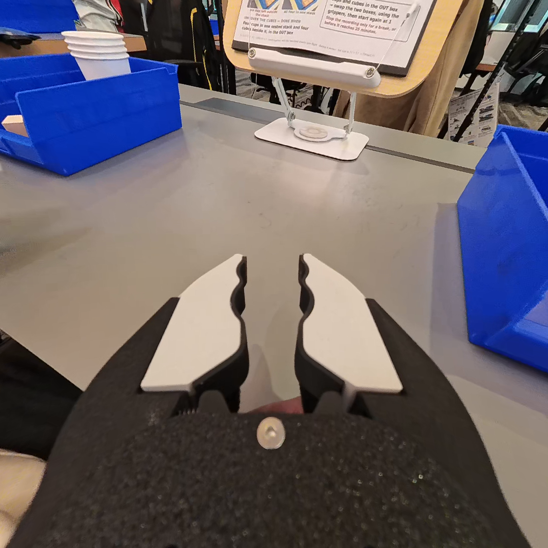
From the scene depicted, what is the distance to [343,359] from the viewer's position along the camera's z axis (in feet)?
0.23

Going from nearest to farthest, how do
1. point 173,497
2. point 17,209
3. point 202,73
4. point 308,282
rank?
point 173,497
point 308,282
point 17,209
point 202,73

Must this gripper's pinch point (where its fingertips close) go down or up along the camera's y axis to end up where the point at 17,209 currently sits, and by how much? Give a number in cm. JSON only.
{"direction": "up", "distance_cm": 7.1}

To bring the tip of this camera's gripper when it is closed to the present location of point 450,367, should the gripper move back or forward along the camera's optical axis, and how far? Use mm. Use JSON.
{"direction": "forward", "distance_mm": 42}

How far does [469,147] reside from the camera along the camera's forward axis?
0.53 metres

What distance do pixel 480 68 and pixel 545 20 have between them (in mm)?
634

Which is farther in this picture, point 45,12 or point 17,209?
point 45,12

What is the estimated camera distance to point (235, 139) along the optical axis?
47.9 centimetres

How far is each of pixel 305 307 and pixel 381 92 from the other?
399 mm

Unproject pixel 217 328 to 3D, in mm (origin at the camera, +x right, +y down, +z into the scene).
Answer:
(-20, 19, 79)

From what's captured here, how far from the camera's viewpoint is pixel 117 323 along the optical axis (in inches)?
7.62

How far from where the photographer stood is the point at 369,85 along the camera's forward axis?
33.9 centimetres

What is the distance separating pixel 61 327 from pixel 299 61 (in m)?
0.45

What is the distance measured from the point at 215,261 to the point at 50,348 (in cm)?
14.8

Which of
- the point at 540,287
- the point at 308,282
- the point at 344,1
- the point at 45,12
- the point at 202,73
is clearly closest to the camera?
the point at 308,282

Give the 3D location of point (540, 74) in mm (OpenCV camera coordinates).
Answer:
(4332, -3243, 3734)

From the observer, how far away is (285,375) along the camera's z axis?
6.87 inches

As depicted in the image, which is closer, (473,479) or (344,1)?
(473,479)

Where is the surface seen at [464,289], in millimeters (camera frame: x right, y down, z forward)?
(201, 16, 243)

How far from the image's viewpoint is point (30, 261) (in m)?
0.23

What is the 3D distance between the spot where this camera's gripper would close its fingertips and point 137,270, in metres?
0.16

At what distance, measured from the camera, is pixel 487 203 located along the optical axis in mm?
248

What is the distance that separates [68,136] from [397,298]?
0.47 meters

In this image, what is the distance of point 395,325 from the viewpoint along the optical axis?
3.20 inches

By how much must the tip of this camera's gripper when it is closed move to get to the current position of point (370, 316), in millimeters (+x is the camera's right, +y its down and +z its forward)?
(36, 25, -59)

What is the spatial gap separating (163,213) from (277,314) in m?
0.21

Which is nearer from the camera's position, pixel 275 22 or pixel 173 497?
pixel 173 497
